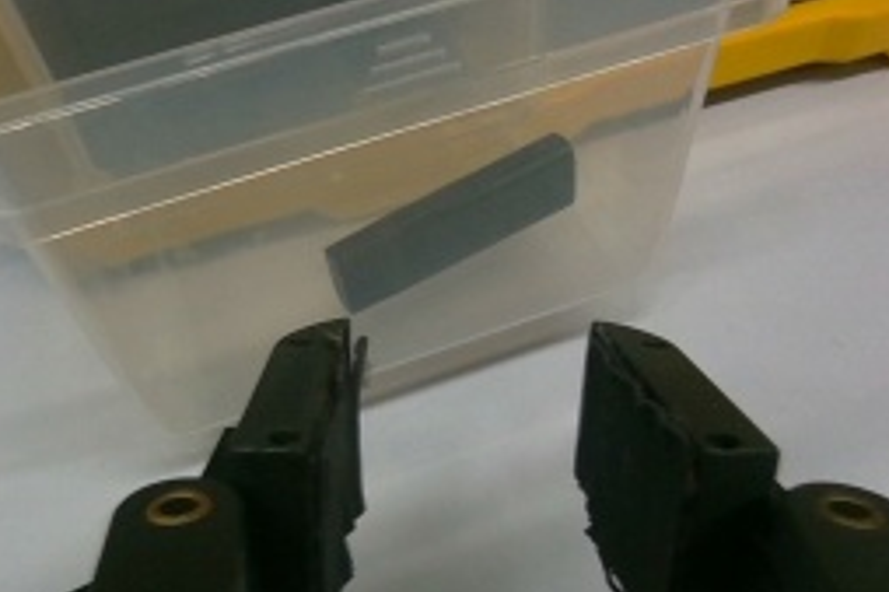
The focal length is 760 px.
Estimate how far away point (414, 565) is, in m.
0.155
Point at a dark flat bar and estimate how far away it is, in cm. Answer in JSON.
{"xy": [453, 218], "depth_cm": 13.9}
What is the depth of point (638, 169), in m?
0.143
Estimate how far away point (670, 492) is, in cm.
7.9
